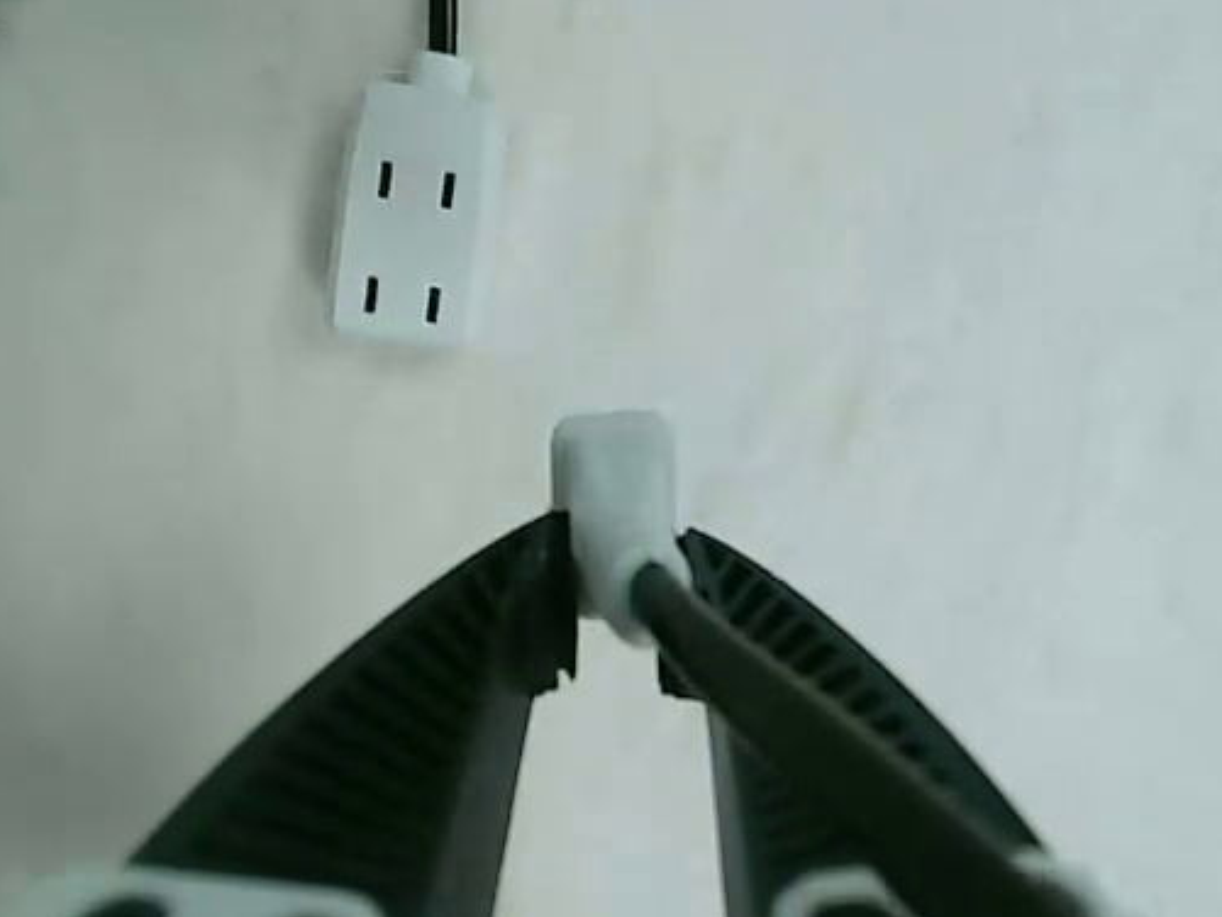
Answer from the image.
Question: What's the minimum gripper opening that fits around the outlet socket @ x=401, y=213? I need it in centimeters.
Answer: 2.9 centimeters

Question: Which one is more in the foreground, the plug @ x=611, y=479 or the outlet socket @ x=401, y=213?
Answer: the plug

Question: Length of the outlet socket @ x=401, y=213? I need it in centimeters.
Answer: 5.9 centimeters

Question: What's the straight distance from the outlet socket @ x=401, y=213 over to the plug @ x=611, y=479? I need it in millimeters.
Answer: 113 millimeters

